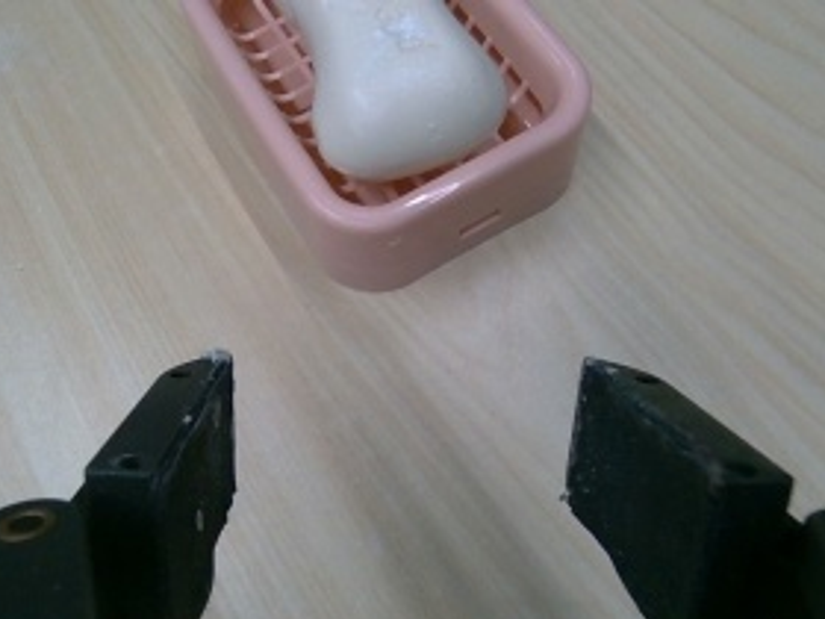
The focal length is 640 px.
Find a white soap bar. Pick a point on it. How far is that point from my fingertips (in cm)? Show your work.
Where the fingertips would meet: at (390, 402), depth ≈ 11.2 cm
White soap bar: at (408, 107), depth ≈ 15.6 cm
Ahead = object depth - fingertip depth = 15.6 - 11.2 = 4.4 cm
Right of the fingertips ≈ 0.8 cm
Down from the fingertips ≈ -6.9 cm
Total distance = sqrt(ahead^2 + right^2 + down^2) = sqrt(4.4^2 + 0.8^2 + (-6.9)^2) = 8.2 cm
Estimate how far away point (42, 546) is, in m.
0.063
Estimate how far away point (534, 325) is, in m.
0.179
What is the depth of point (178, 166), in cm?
21.0
